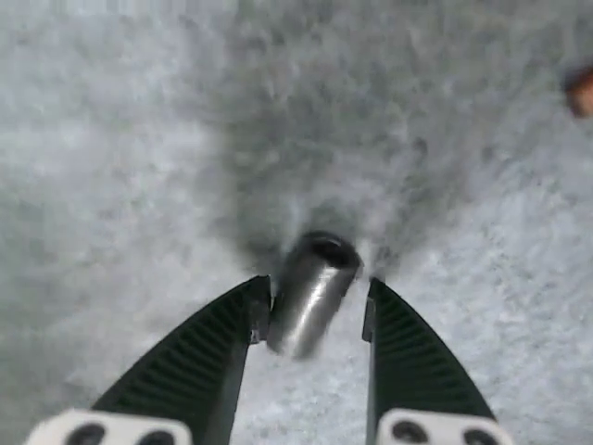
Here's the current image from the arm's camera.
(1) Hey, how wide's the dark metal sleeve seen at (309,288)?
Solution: 0.019 m
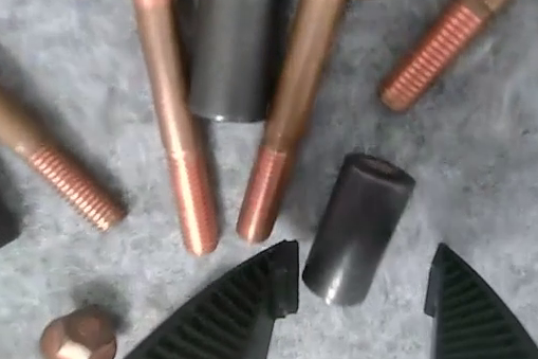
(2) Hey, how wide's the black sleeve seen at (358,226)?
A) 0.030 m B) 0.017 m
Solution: B
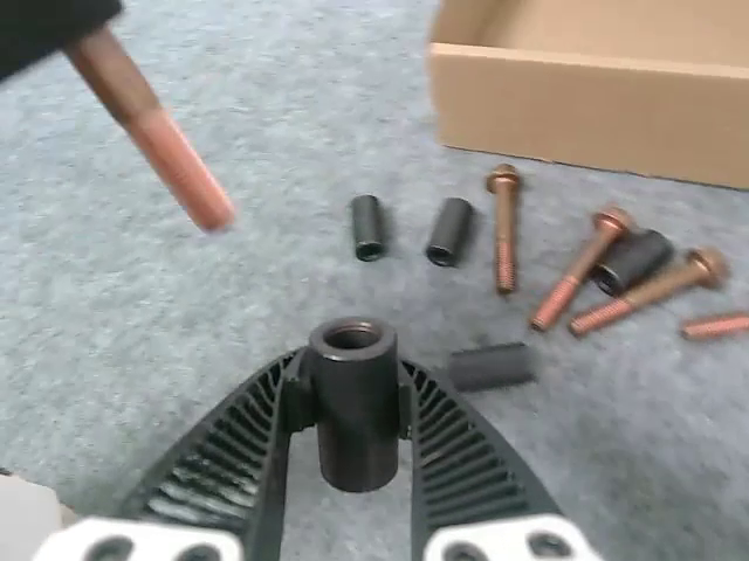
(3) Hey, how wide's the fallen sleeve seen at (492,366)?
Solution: 0.018 m
